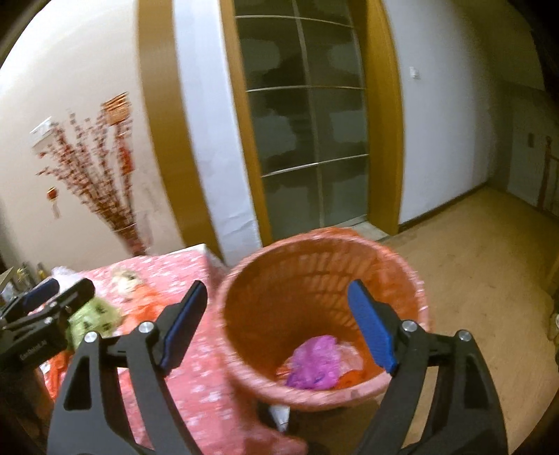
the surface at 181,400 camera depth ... 15.2cm
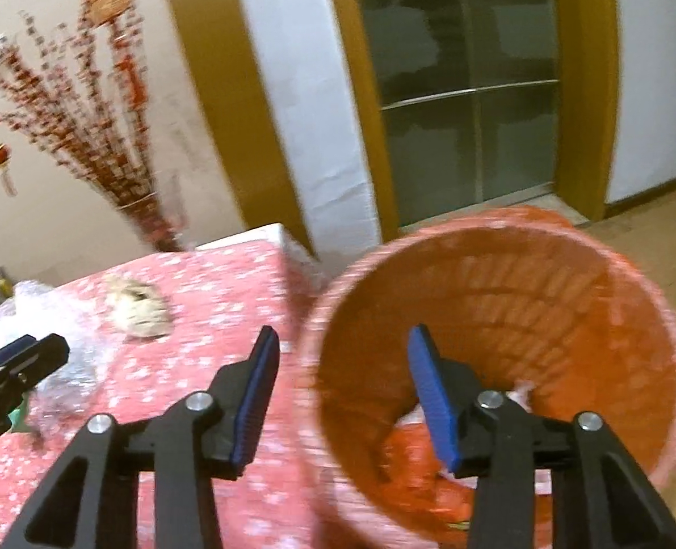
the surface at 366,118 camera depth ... 80.6cm
